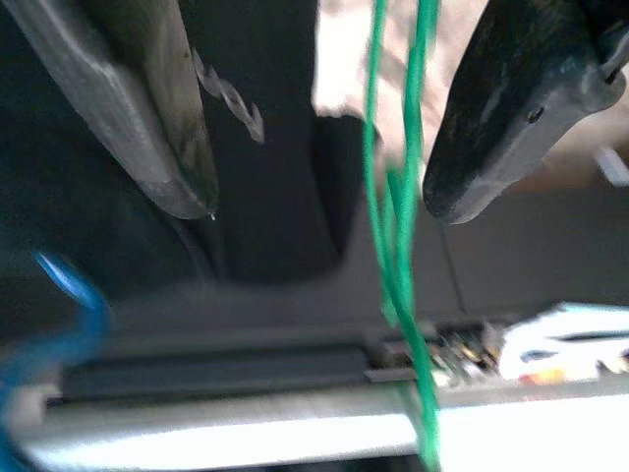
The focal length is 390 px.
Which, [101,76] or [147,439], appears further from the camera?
[147,439]

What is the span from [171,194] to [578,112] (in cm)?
7.5

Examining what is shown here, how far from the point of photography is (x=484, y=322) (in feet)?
2.922

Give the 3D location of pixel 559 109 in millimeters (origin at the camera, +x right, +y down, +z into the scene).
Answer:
(38, -21, 60)

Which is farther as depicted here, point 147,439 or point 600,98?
point 147,439

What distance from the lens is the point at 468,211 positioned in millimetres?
88

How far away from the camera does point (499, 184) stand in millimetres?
76

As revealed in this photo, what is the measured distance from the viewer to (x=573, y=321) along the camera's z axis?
2.831ft

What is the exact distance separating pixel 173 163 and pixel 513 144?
5.9 centimetres

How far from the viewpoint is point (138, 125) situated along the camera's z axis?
62 mm

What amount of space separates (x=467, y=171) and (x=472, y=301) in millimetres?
888

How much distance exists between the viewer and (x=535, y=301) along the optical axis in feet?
2.897

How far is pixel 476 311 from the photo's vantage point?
2.882ft

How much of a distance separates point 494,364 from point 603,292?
1.076 ft

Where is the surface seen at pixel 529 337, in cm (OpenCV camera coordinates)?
(51.4, 22.5, 92.9)

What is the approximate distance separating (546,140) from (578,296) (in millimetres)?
1003

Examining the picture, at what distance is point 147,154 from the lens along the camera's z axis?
0.068 m

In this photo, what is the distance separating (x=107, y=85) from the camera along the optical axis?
0.186 ft

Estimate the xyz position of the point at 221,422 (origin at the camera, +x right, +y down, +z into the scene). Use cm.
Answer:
(-3.7, 7.1, 15.6)

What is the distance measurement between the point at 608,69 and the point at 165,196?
80mm
